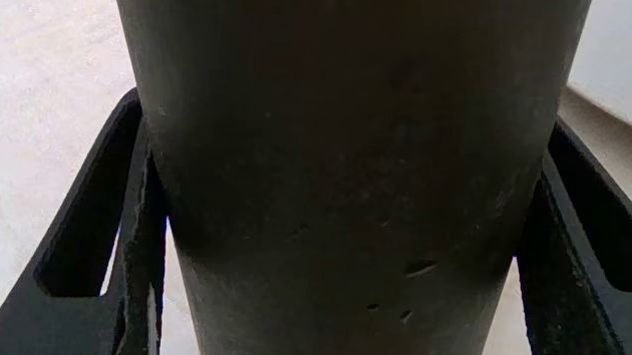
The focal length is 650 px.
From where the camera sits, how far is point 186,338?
174 millimetres

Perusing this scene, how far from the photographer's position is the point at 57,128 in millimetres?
239

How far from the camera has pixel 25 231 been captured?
0.659 ft

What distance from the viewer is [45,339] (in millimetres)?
70

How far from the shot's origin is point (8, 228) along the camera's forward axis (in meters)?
0.202

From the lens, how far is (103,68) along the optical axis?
0.270m

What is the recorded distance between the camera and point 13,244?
19.7 cm
